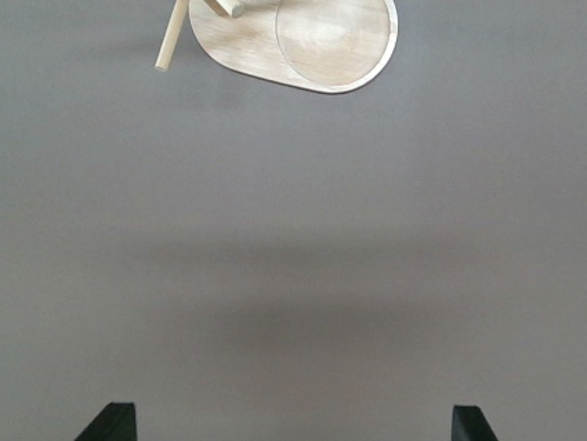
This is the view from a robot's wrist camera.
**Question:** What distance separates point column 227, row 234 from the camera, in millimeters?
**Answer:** 606 mm

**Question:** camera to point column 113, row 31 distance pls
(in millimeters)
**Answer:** 574 mm

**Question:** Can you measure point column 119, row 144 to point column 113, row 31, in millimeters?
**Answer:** 119 mm

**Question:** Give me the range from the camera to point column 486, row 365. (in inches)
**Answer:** 24.3 in

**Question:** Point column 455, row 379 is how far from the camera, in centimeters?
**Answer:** 62.2 cm

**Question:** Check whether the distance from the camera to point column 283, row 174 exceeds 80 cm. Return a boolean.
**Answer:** false

